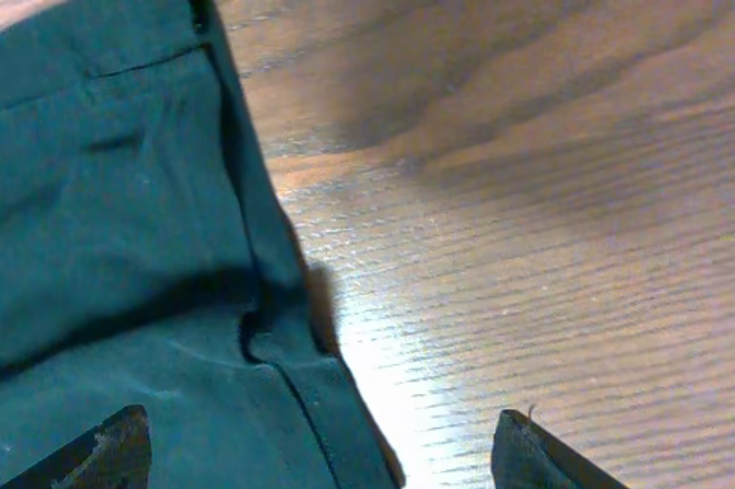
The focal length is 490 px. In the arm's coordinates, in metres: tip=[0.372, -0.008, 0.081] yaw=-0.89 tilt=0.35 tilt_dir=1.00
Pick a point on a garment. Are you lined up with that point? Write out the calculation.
Garment: pixel (74, 273)
Where the gripper would land: (351, 337)
Gap right in the picture ≈ -0.111 m
Gap up in the picture ≈ 0.023 m
Picture right, in the arm's axes = (cos(yaw), sin(yaw)) = (cos(-0.89), sin(-0.89)) = (0.629, -0.777)
Picture up, in the arm's axes = (-sin(yaw), cos(yaw)) = (0.777, 0.629)
Move = gap right × picture right + gap up × picture up = -0.111 × (0.629, -0.777) + 0.023 × (0.777, 0.629) = (-0.052, 0.101) m
Target = tip + move = (0.372, -0.008) + (-0.052, 0.101) = (0.320, 0.093) m
Length of the move = √((-0.052)² + 0.101²) = 0.114 m
Lined up (within 0.02 m)? 0.114 ≥ 0.02, so no
